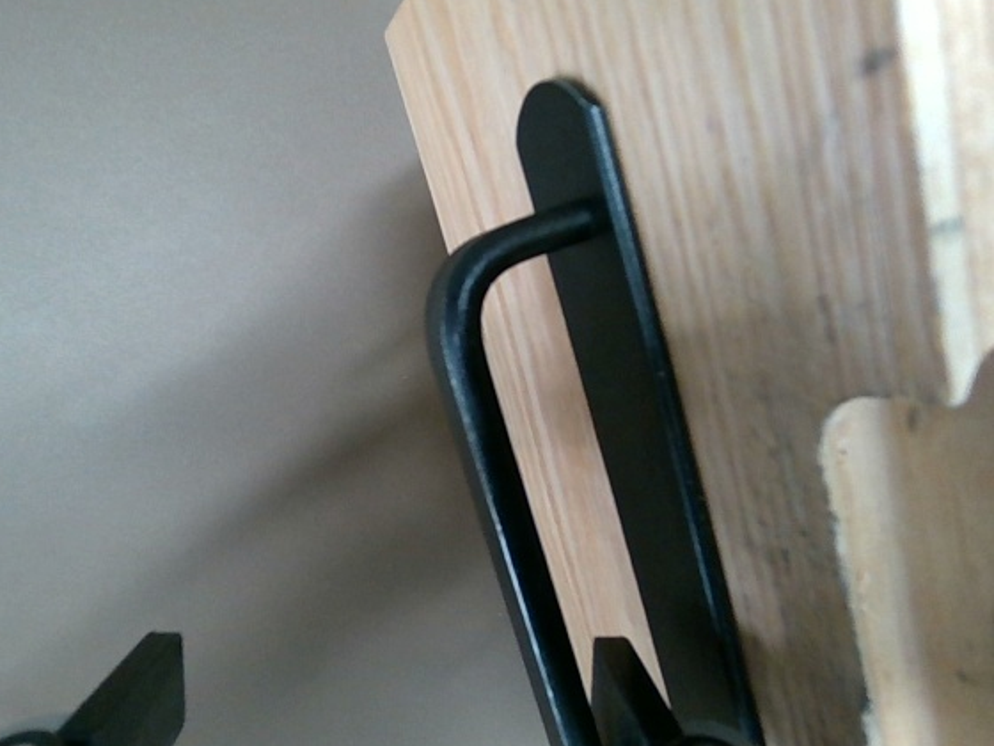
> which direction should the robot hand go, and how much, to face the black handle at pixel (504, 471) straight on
Right: 0.024 m / up: 0.046 m.
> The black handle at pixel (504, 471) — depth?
0.116 m.
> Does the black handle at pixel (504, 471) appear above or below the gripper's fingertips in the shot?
Above.
